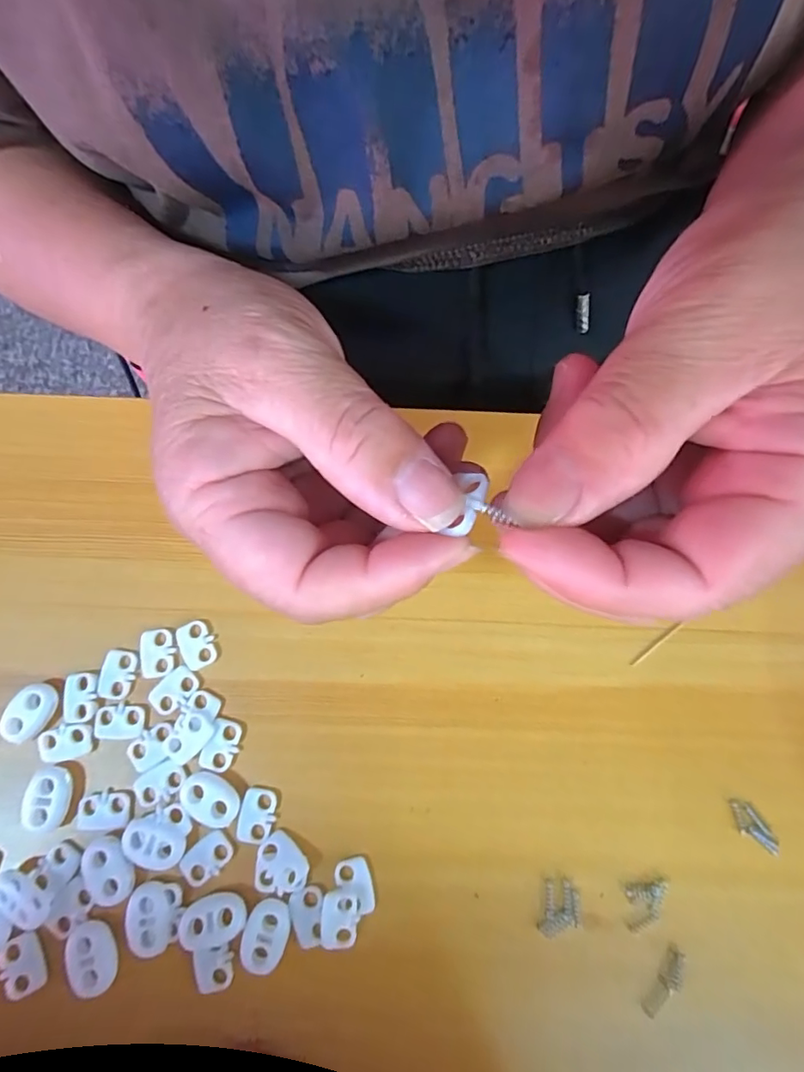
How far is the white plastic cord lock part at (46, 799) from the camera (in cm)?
19.0
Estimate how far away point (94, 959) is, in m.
0.177
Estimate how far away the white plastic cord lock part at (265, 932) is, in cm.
18.1
